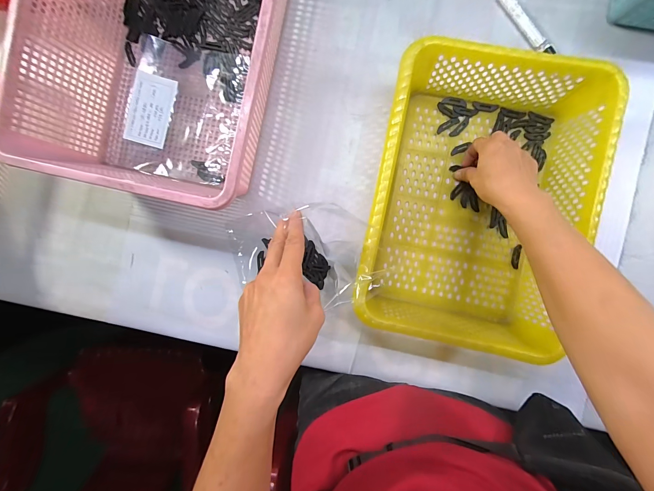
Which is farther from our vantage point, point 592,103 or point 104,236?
point 104,236

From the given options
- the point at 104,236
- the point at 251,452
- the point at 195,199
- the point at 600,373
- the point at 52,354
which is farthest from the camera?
the point at 52,354

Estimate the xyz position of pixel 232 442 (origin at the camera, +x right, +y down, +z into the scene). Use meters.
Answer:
(-0.069, 0.144, 0.217)

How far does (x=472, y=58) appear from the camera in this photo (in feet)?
1.182

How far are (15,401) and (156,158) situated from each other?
727 mm

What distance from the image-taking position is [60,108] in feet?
1.383

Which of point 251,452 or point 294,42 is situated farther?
point 294,42

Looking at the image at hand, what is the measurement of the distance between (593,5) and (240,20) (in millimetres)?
509

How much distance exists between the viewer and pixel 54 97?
1.355 feet

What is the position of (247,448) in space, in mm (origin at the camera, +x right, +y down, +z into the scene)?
(-57, 146, 214)

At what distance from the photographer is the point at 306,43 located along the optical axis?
17.93 inches

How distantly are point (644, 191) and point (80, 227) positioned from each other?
0.860 metres

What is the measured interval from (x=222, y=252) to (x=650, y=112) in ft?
2.137

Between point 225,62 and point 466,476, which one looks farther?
point 225,62

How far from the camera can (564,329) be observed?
0.275 meters

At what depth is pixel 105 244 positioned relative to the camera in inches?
19.07

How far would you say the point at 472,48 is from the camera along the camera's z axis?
0.347 metres

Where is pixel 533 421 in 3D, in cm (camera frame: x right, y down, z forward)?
(23.2, 19.6, 33.2)

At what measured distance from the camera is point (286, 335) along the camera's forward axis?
22.4cm

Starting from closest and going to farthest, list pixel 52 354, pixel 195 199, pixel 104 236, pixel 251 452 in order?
pixel 251 452 < pixel 195 199 < pixel 104 236 < pixel 52 354

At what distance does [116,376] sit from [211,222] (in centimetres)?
77.9

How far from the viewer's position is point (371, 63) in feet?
1.456

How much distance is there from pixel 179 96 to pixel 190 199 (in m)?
0.239
